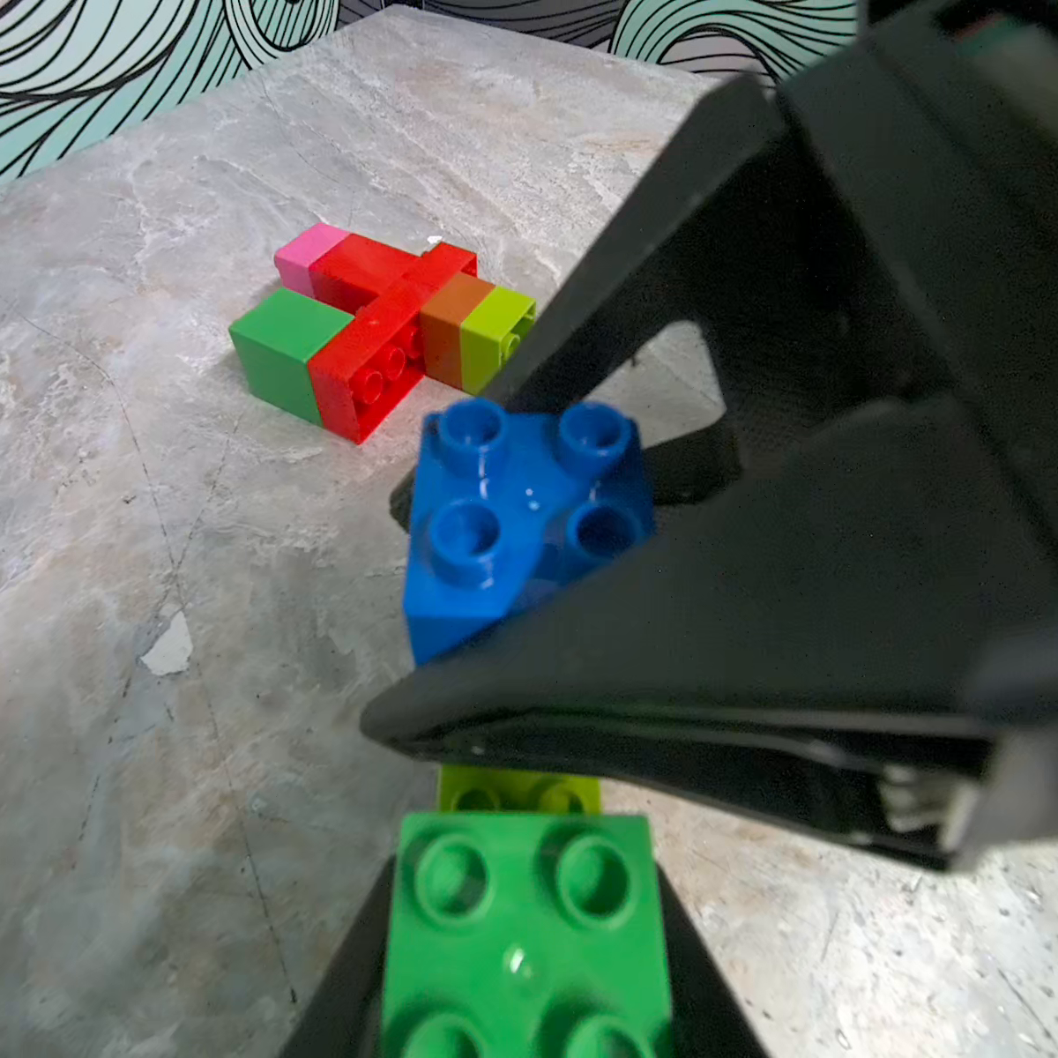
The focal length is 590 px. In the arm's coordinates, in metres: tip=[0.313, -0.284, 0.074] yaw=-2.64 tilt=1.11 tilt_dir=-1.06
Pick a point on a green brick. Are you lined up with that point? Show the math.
Green brick: pixel (523, 942)
Spot straight below the gripper: (517, 875)
Error right in the image: about 0.000 m
Error up in the image: about -0.012 m
Image right, in the arm's axes = (cos(yaw), sin(yaw)) = (cos(-2.64), sin(-2.64)) = (-0.877, -0.481)
Image up, in the arm's axes = (-sin(yaw), cos(yaw)) = (0.481, -0.877)
Move = error right * image right + error up * image up = 0.000 * (-0.877, -0.481) + (-0.012) * (0.481, -0.877) = (-0.006, 0.011) m
Target = tip + move = (0.313, -0.284) + (-0.006, 0.011) = (0.307, -0.273) m
Length of the move = sqrt((-0.006)^2 + 0.011^2) = 0.013 m
Lined up (within 0.02 m)? 0.013 < 0.02, so yes
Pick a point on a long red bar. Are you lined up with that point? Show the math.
Long red bar: pixel (382, 353)
Spot straight below the gripper: (517, 875)
Error right in the image: about -0.054 m
Error up in the image: about 0.182 m
Image right, in the arm's axes = (cos(yaw), sin(yaw)) = (cos(-2.64), sin(-2.64)) = (-0.877, -0.481)
Image up, in the arm's axes = (-sin(yaw), cos(yaw)) = (0.481, -0.877)
Move = error right * image right + error up * image up = -0.054 * (-0.877, -0.481) + 0.182 * (0.481, -0.877) = (0.135, -0.134) m
Target = tip + move = (0.313, -0.284) + (0.135, -0.134) = (0.448, -0.418) m
Length of the move = sqrt(0.135^2 + (-0.134)^2) = 0.190 m
Lined up (within 0.02 m)? 0.190 >= 0.02, so no
